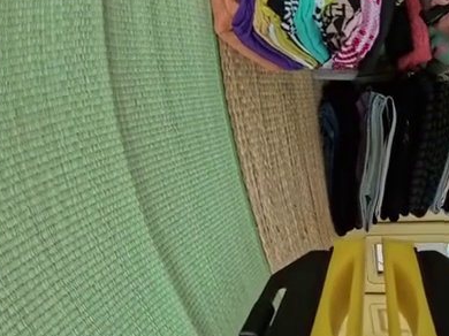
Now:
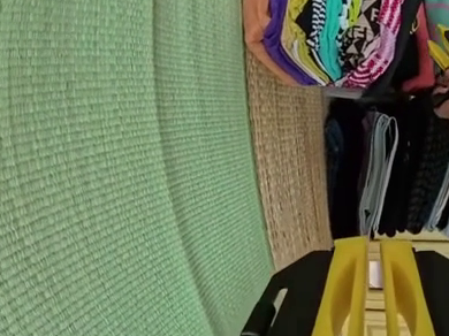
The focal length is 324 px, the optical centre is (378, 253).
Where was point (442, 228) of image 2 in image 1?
[448, 209]
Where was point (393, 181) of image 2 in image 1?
[393, 163]
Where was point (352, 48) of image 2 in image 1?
[332, 28]
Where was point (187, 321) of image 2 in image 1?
[172, 333]
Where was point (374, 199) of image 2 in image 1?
[375, 184]
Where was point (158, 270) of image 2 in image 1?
[135, 286]
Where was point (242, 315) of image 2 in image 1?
[235, 318]
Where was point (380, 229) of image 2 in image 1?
[382, 214]
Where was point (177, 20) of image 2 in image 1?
[134, 20]
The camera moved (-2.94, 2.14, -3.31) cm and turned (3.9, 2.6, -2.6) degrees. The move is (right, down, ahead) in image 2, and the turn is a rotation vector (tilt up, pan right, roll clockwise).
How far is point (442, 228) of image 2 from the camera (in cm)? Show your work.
Match in image 1: (448, 209)
Lens distortion: small
With the camera's turn undone = (448, 209) rotated by (-3.9, -2.6, 2.6) degrees = (434, 234)
Shift in x = 434 − 442 = -8 px, too small to triangulate
Depth ≈ 98.1 cm
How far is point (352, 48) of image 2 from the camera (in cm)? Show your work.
Match in image 1: (332, 28)
Lens distortion: too large to triangulate
Depth ≈ 42.5 cm
